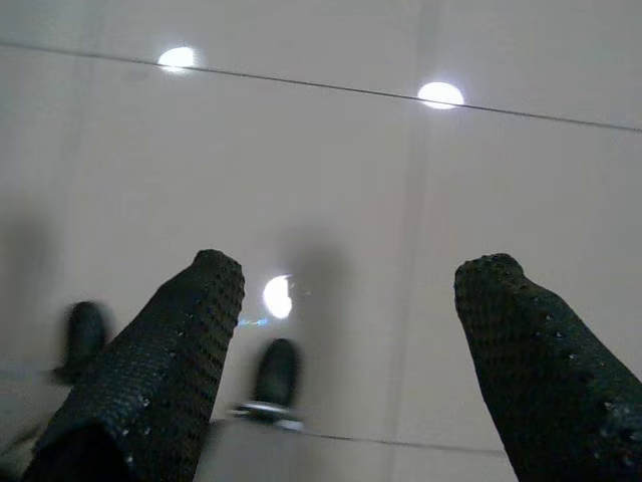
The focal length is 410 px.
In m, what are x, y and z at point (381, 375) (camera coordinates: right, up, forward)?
(0.098, -0.223, 0.642)

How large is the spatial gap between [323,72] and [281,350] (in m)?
0.47

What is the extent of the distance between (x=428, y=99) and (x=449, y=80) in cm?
5.5

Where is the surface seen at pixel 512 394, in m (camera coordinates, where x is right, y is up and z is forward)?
(0.035, -0.029, 0.074)

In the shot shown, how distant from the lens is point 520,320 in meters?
0.07

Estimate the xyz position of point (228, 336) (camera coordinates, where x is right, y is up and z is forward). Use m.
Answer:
(-0.021, -0.024, 0.096)

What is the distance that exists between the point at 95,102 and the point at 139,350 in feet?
2.51

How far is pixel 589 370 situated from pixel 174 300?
69mm

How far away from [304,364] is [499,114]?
543mm

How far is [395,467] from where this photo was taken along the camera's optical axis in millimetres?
627

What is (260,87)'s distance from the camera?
70.3cm

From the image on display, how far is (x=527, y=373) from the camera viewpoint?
69 mm

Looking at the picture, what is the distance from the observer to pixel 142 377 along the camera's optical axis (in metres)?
0.06

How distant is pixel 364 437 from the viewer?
2.068ft

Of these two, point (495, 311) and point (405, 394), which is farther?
point (405, 394)

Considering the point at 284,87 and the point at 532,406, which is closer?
the point at 532,406

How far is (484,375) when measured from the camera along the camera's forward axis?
8.5cm

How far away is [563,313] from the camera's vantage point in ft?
0.23

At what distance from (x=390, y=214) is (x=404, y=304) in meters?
0.15

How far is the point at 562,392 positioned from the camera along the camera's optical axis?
62mm

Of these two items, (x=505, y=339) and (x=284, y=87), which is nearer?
(x=505, y=339)
